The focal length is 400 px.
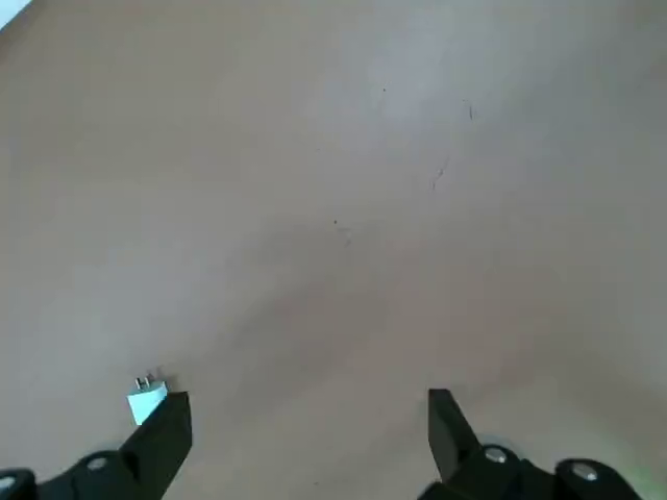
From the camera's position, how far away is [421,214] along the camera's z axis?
463mm

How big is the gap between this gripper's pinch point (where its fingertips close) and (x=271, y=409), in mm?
396

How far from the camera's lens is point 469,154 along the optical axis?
1.474 ft

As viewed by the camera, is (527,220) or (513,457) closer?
(513,457)

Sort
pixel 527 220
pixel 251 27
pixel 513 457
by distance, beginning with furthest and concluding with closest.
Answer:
pixel 527 220
pixel 251 27
pixel 513 457

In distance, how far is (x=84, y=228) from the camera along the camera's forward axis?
1.556ft

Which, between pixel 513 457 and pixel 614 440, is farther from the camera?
pixel 614 440

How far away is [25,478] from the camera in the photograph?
0.302 ft

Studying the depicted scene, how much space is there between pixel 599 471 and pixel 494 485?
0.024 m

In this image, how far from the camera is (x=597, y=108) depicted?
1.433 ft

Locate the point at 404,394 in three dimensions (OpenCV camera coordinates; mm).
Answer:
(88, 180, 507)

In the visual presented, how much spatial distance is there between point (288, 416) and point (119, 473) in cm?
45.4

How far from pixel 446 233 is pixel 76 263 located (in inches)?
17.41

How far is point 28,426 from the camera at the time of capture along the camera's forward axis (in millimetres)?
527

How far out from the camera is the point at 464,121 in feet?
1.452

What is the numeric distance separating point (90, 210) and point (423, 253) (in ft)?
1.293

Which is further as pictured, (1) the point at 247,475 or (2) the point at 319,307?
(1) the point at 247,475

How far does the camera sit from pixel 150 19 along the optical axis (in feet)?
1.406

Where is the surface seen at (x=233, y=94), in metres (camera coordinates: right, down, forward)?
(-0.111, -0.173, 0.442)

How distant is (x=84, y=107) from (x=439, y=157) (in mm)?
400

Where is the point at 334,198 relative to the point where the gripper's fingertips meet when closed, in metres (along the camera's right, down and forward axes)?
(0.008, -0.116, 0.306)

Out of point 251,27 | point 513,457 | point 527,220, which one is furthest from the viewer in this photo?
point 527,220

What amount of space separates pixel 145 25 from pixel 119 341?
1.209 ft

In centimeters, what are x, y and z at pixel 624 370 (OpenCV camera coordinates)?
(35.9, 14.7, 49.5)

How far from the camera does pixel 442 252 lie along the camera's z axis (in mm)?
471

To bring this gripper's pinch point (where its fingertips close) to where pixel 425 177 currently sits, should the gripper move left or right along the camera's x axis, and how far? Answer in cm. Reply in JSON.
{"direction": "right", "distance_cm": 11.1}

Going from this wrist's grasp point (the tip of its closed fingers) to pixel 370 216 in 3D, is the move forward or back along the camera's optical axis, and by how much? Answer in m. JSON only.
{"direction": "forward", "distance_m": 0.309}
